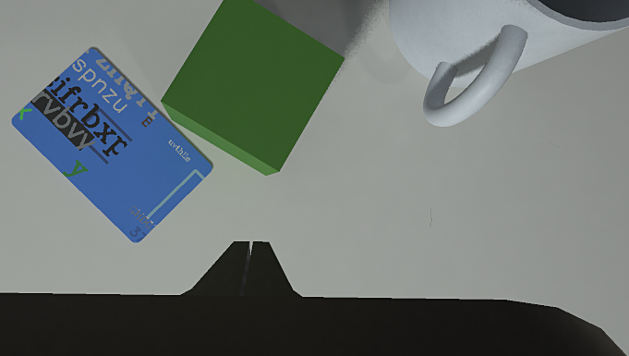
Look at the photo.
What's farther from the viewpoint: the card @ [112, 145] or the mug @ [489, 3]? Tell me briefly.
The card is further away.
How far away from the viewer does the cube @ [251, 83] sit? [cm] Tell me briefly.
Roughly 21.0 cm.
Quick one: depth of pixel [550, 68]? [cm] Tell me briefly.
I'd say 29.8 cm.
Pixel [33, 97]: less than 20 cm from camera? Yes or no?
no
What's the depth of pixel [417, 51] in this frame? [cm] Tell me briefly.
26.6 cm from the camera.
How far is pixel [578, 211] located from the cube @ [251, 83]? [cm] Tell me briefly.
approx 20.2 cm
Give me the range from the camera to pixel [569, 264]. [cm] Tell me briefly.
About 29.6 cm from the camera.
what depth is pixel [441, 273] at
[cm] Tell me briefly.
Maybe 28.2 cm.
